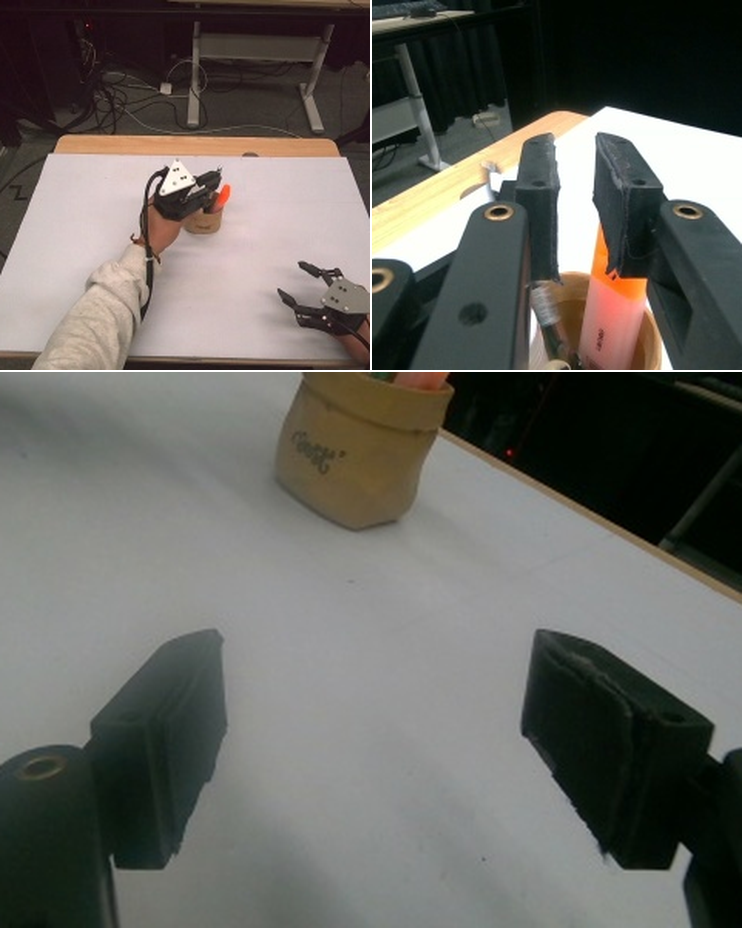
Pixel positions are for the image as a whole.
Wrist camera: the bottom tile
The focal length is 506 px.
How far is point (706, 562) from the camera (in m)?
1.406
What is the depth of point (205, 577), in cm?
21.2
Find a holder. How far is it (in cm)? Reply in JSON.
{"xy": [363, 451], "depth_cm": 25.1}
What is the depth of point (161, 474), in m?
0.270
